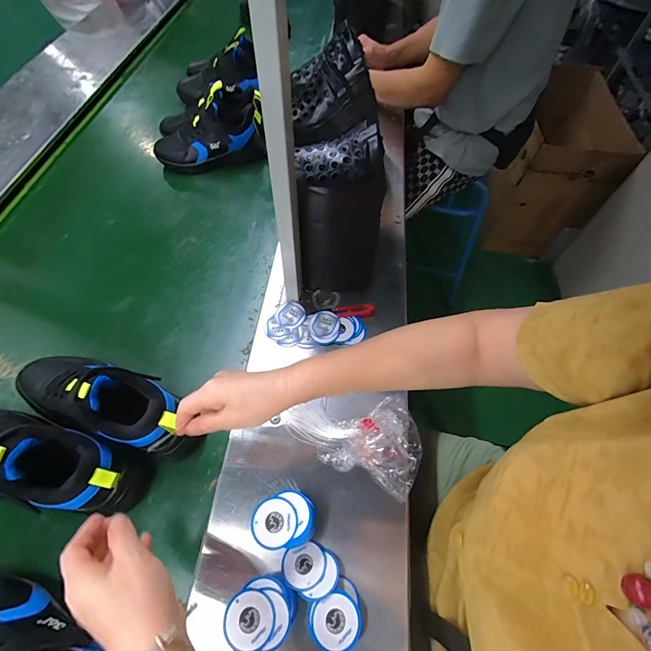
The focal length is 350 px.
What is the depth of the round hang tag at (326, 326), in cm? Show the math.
Opposite edges: (324, 310), (324, 345)
Real size ~ 5.5 cm
Apparent size = 345 - 310 = 35 px
Depth = focal length * real size / apparent size = 350 * 5.5 / 35 = 55.0 cm
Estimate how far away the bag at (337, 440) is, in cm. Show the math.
Opposite edges: (272, 418), (411, 487)
Real size ~ 20.7 cm
Apparent size = sqrt((411 - 272)**2 + (487 - 418)**2) = 155 px
Depth = focal length * real size / apparent size = 350 * 20.7 / 155 = 46.7 cm
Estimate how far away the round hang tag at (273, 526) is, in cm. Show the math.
Opposite edges: (273, 496), (273, 550)
Real size ~ 5.8 cm
Apparent size = 550 - 496 = 54 px
Depth = focal length * real size / apparent size = 350 * 5.8 / 54 = 37.6 cm
